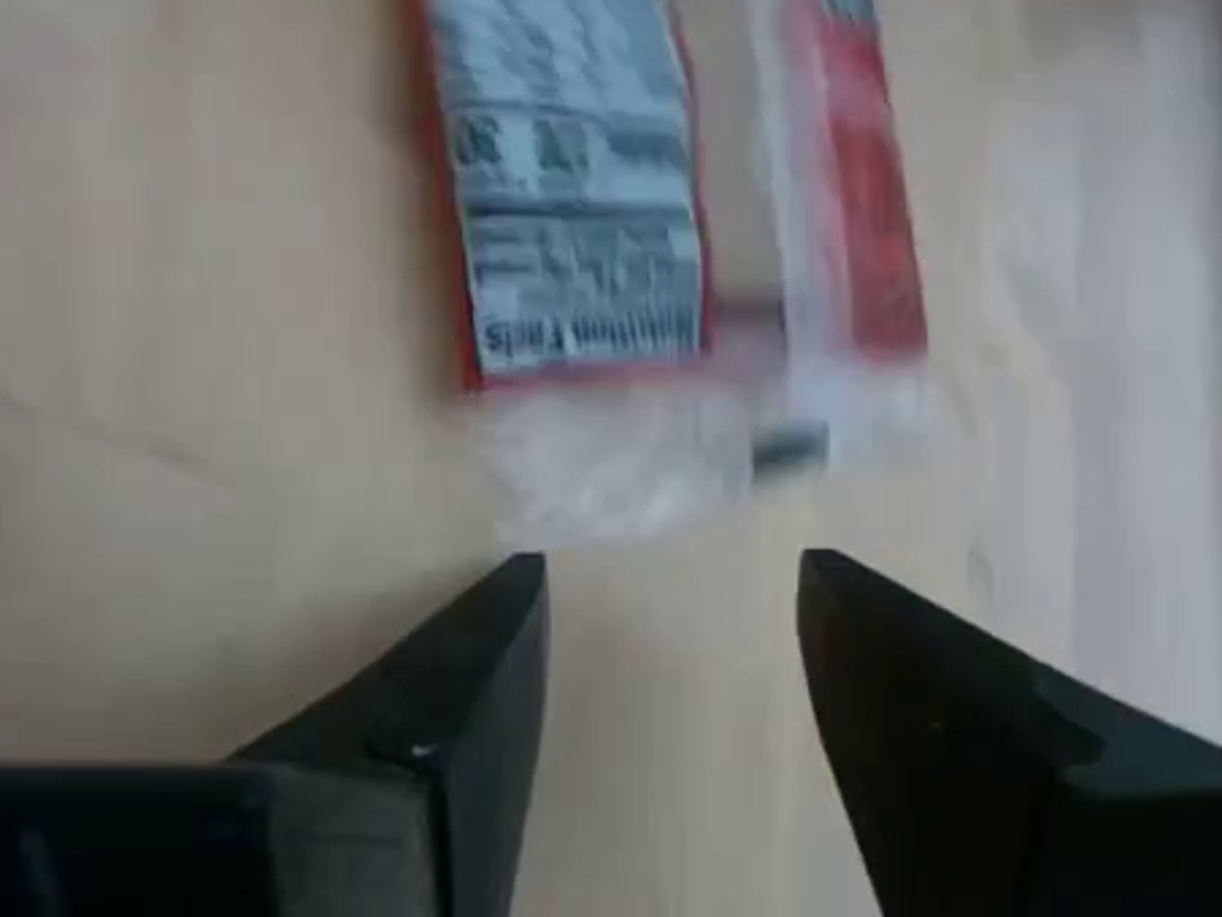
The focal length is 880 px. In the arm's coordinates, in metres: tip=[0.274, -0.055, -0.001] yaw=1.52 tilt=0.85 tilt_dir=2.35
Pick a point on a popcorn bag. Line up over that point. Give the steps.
Popcorn bag: at (674, 187)
Spot straight below the gripper: (603, 587)
Offset right in the picture ≈ 0.006 m
Offset up in the picture ≈ 0.057 m
Picture right, in the arm's axes = (cos(yaw), sin(yaw)) = (cos(1.52), sin(1.52)) = (0.051, 0.999)
Picture up, in the arm's axes = (-sin(yaw), cos(yaw)) = (-0.999, 0.051)
Move = offset right × picture right + offset up × picture up = 0.006 × (0.051, 0.999) + 0.057 × (-0.999, 0.051) = (-0.057, 0.009) m
New position = tip + move = (0.274, -0.055) + (-0.057, 0.009) = (0.217, -0.046) m
Distance to move = √((-0.057)² + 0.009²) = 0.058 m
Lined up before moving (within 0.02 m)? 0.058 ≥ 0.02, so no
